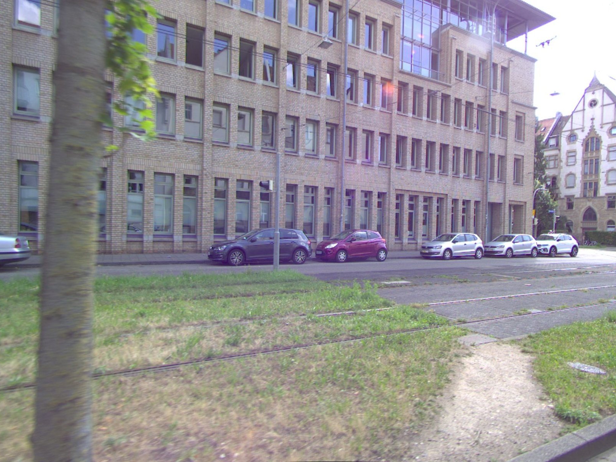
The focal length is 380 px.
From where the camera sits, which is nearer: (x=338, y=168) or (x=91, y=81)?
(x=91, y=81)

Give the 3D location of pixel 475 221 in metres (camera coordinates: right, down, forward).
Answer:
(12.54, -0.71, 27.55)

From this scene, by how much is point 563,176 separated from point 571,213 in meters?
5.99

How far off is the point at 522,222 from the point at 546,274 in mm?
19961

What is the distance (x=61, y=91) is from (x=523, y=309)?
750cm

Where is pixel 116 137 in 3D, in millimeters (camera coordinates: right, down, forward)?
(-890, -421, 1845)

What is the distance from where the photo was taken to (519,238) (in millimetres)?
22647

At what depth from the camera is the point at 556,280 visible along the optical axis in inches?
426

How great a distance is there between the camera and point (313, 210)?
21522mm

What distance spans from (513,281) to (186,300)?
8.70 meters

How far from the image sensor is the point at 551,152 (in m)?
62.5

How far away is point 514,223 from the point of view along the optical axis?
98.8 feet

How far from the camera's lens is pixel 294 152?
67.6ft

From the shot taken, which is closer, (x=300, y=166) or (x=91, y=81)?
(x=91, y=81)

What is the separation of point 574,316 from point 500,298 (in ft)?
6.26

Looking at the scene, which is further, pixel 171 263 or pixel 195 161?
pixel 195 161

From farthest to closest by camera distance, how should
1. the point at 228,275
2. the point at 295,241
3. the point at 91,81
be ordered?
the point at 295,241 > the point at 228,275 > the point at 91,81

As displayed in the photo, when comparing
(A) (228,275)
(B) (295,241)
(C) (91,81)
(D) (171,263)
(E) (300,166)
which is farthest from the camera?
(E) (300,166)

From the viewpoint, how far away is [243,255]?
48.6 ft

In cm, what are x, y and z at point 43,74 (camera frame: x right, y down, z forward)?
(-108, -62, 165)

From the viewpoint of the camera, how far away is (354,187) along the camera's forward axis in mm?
22494

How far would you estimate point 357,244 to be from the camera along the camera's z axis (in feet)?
56.8

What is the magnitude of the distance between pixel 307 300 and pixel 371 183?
54.6 ft
